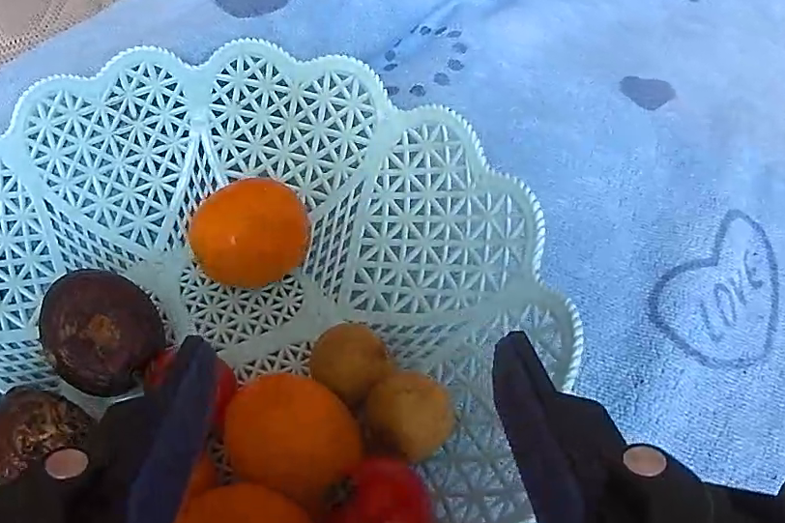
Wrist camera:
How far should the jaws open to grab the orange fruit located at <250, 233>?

roughly 39 mm

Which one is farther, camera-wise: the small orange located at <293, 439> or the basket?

the basket

